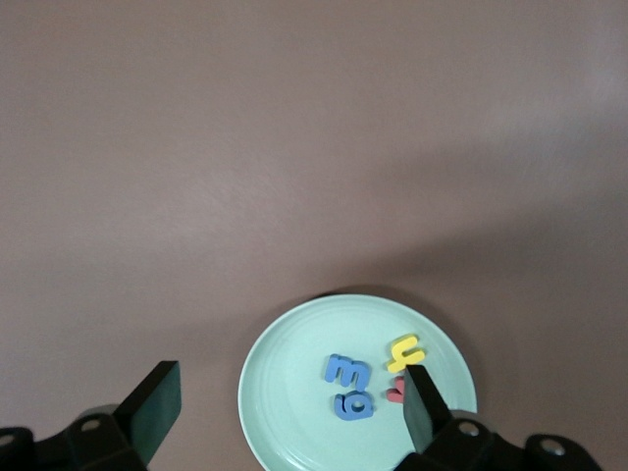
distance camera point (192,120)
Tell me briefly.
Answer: Somewhere near 328 mm.
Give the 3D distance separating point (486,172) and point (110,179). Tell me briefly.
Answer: Estimated: 327 mm.
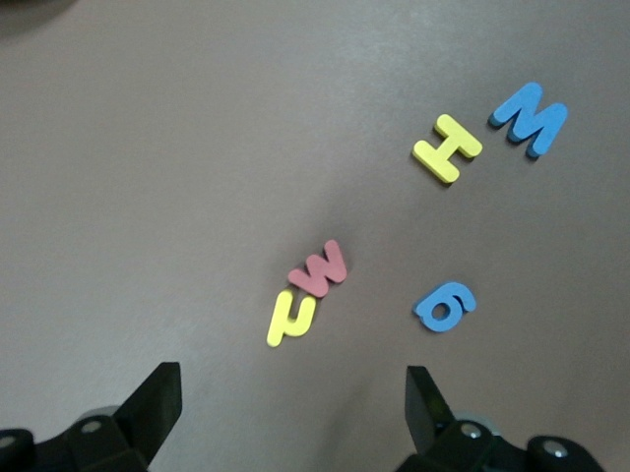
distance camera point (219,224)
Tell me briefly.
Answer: Somewhere near 236 mm.
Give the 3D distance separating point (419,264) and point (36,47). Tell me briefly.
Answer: Estimated: 273 mm.
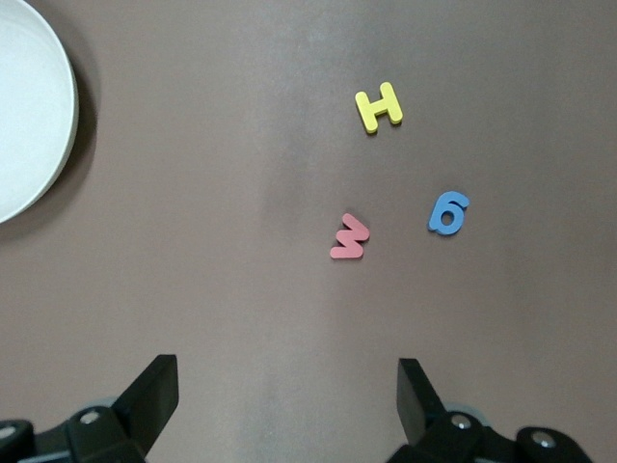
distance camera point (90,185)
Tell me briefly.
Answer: Somewhere near 312 mm.
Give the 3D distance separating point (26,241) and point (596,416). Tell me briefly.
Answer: Estimated: 477 mm.
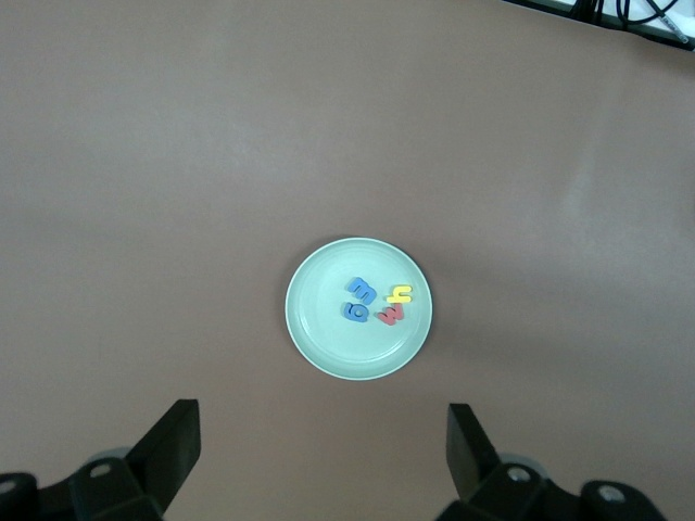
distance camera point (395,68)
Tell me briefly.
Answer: Somewhere near 552 mm.
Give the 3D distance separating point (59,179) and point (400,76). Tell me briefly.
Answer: Estimated: 485 mm.
